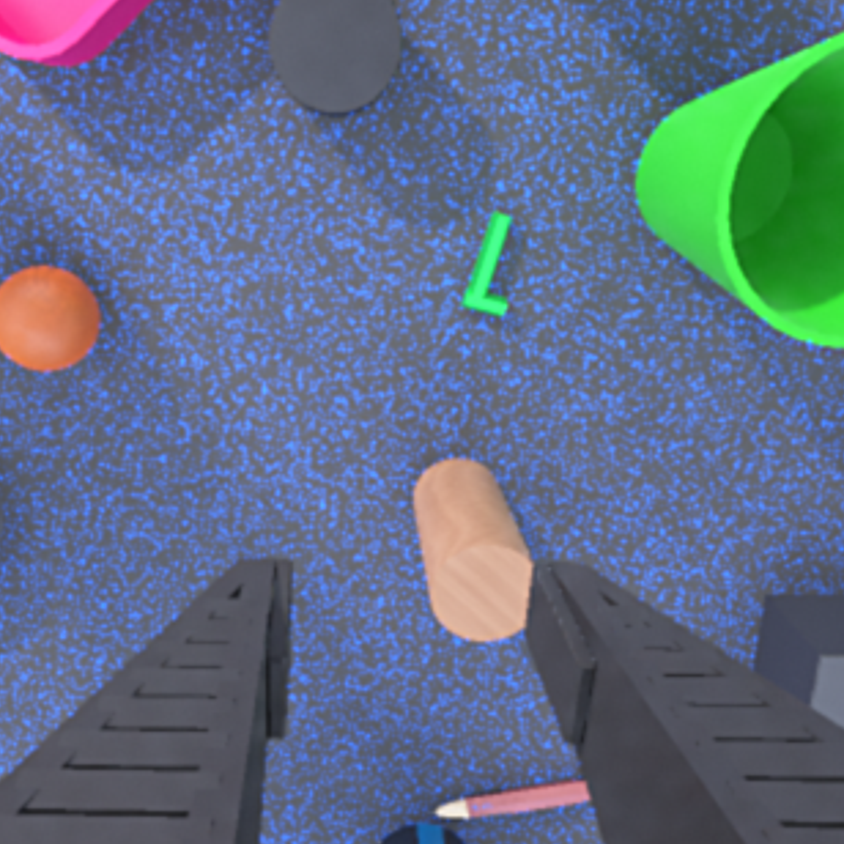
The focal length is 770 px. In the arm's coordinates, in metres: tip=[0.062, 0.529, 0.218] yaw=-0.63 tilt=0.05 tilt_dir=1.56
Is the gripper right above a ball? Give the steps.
Ball: at (45, 319)
Where the gripper would land: (363, 255)
Error right in the picture ~ -0.123 m
Error up in the picture ~ -0.020 m
Picture right, in the arm's axes = (cos(yaw), sin(yaw)) = (cos(-0.63), sin(-0.63)) = (0.808, -0.589)
Picture up, in the arm's axes = (-sin(yaw), cos(yaw)) = (0.589, 0.808)
Move = error right * picture right + error up * picture up = -0.123 * (0.808, -0.589) + (-0.020) * (0.589, 0.808) = (-0.111, 0.056) m
New position = tip + move = (0.062, 0.529) + (-0.111, 0.056) = (-0.049, 0.585) m
Length of the move = sqrt((-0.111)**2 + 0.056**2) = 0.124 m
Lined up (within 0.02 m)? 0.124 >= 0.02, so no
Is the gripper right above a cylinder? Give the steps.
Cylinder: at (335, 39)
Where the gripper would land: (363, 255)
Error right in the picture ~ -0.013 m
Error up in the picture ~ 0.080 m
Picture right, in the arm's axes = (cos(yaw), sin(yaw)) = (cos(-0.63), sin(-0.63)) = (0.808, -0.589)
Picture up, in the arm's axes = (-sin(yaw), cos(yaw)) = (0.589, 0.808)
Move = error right * picture right + error up * picture up = -0.013 * (0.808, -0.589) + 0.080 * (0.589, 0.808) = (0.037, 0.072) m
New position = tip + move = (0.062, 0.529) + (0.037, 0.072) = (0.099, 0.601) m
Length of the move = sqrt(0.037**2 + 0.072**2) = 0.081 m
Lined up (within 0.02 m)? 0.081 >= 0.02, so no
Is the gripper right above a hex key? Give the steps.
Hex key: at (486, 269)
Where the gripper would land: (363, 255)
Error right in the picture ~ 0.051 m
Error up in the picture ~ -0.004 m
Picture right, in the arm's axes = (cos(yaw), sin(yaw)) = (cos(-0.63), sin(-0.63)) = (0.808, -0.589)
Picture up, in the arm's axes = (-sin(yaw), cos(yaw)) = (0.589, 0.808)
Move = error right * picture right + error up * picture up = 0.051 * (0.808, -0.589) + (-0.004) * (0.589, 0.808) = (0.039, -0.033) m
New position = tip + move = (0.062, 0.529) + (0.039, -0.033) = (0.101, 0.496) m
Length of the move = sqrt(0.039**2 + (-0.033)**2) = 0.051 m
Lined up (within 0.02 m)? 0.051 >= 0.02, so no
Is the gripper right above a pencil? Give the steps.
Pencil: at (516, 801)
Where the gripper would land: (363, 255)
Error right in the picture ~ 0.088 m
Error up in the picture ~ -0.280 m
Picture right, in the arm's axes = (cos(yaw), sin(yaw)) = (cos(-0.63), sin(-0.63)) = (0.808, -0.589)
Picture up, in the arm's axes = (-sin(yaw), cos(yaw)) = (0.589, 0.808)
Move = error right * picture right + error up * picture up = 0.088 * (0.808, -0.589) + (-0.280) * (0.589, 0.808) = (-0.094, -0.278) m
New position = tip + move = (0.062, 0.529) + (-0.094, -0.278) = (-0.032, 0.251) m
Length of the move = sqrt((-0.094)**2 + (-0.278)**2) = 0.293 m
Lined up (within 0.02 m)? 0.293 >= 0.02, so no
